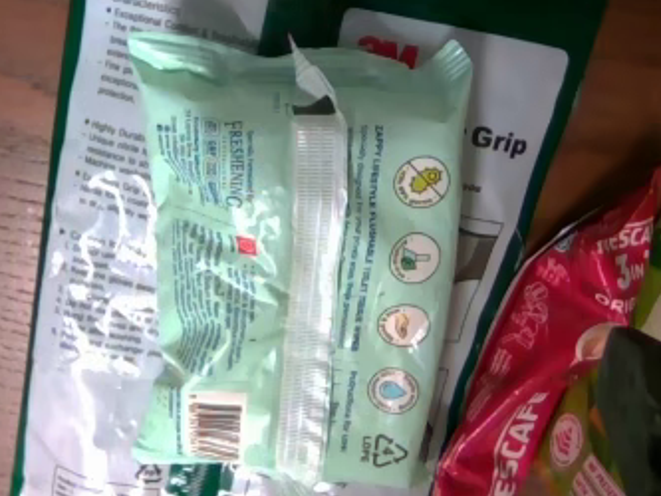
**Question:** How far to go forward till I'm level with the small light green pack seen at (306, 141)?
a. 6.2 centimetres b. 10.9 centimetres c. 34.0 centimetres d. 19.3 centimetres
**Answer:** a.

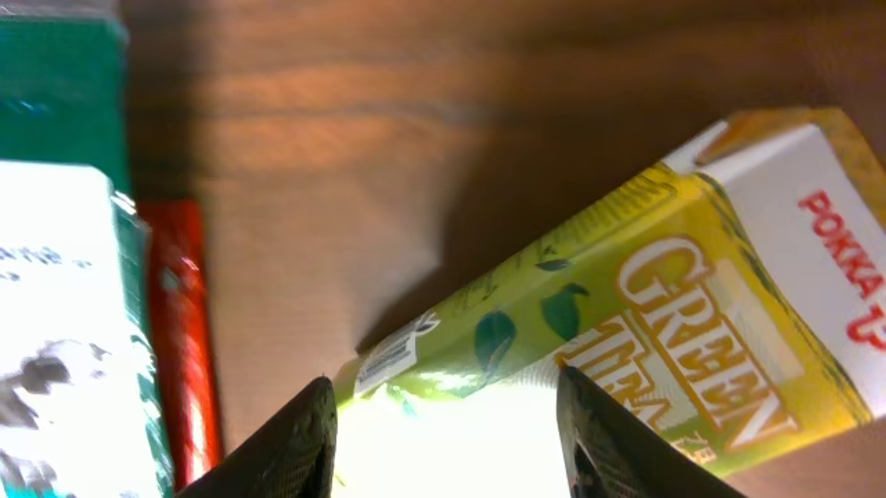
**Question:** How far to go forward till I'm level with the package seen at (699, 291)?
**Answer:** 0.6 centimetres

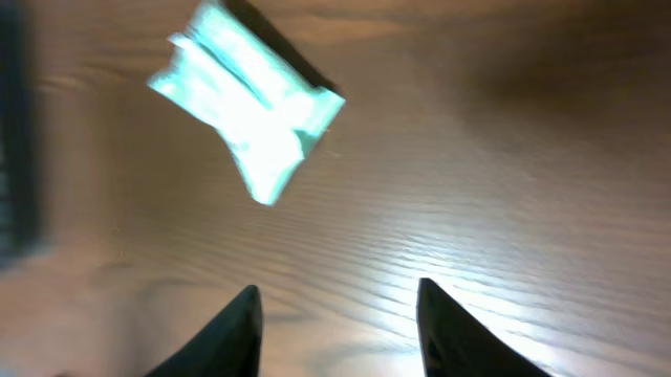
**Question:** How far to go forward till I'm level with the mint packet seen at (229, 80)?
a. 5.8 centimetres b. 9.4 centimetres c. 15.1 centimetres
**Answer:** c.

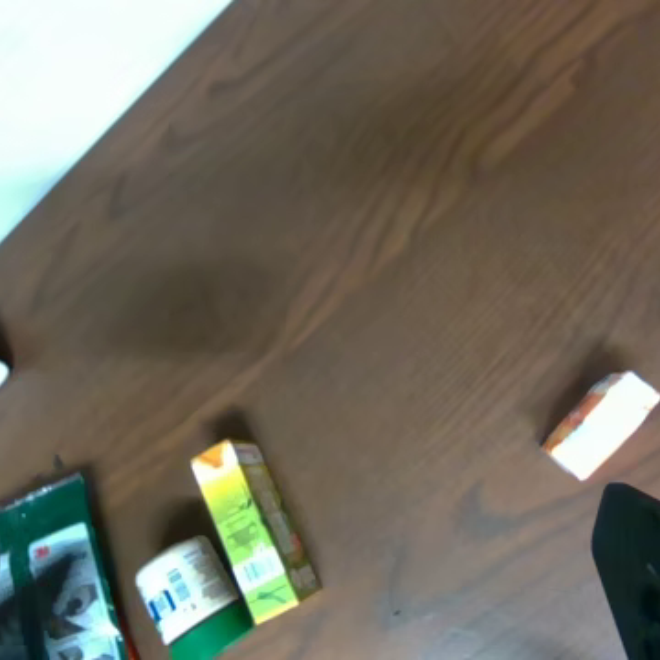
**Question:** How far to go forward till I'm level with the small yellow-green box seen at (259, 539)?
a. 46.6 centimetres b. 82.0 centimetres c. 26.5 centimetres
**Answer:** c.

